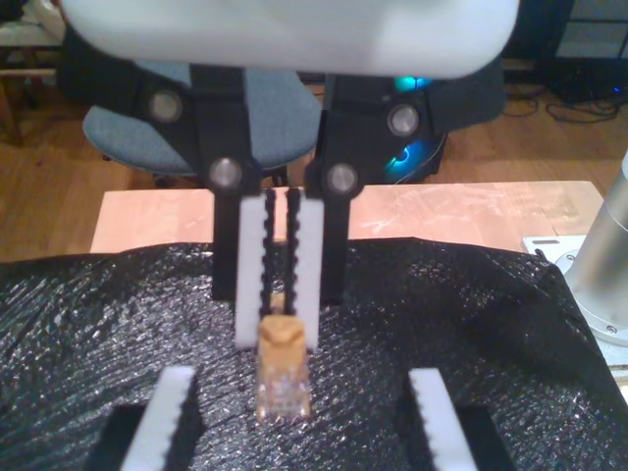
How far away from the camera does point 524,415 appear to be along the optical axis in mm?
438

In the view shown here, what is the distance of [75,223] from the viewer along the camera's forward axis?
5.782ft

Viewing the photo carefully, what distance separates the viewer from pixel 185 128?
0.477 feet

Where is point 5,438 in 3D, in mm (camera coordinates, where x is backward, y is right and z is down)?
(-405, -208, 133)

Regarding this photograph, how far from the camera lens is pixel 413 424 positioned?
0.398 feet

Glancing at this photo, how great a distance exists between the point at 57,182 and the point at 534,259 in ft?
5.543

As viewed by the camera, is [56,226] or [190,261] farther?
[56,226]

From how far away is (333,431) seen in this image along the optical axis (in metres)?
0.420

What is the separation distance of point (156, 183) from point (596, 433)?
157.9 cm

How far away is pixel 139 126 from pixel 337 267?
120.8cm

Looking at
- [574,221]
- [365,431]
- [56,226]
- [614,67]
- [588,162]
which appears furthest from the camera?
[614,67]

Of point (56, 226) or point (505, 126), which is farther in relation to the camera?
point (505, 126)

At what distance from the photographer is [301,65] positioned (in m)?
0.123

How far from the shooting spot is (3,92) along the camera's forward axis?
196.9cm

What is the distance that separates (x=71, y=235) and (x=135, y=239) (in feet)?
3.877

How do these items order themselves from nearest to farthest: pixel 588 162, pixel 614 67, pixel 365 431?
pixel 365 431 < pixel 588 162 < pixel 614 67

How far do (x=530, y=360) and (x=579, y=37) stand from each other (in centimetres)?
223.5

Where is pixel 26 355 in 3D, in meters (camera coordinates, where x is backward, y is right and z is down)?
(-0.447, -0.213, 0.086)

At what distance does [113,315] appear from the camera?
476 millimetres

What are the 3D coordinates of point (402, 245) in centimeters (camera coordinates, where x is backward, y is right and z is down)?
(-55.3, 8.1, 0.5)

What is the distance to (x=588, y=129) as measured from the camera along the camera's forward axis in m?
2.323

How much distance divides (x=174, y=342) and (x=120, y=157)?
862 millimetres

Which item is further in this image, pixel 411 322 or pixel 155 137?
pixel 155 137
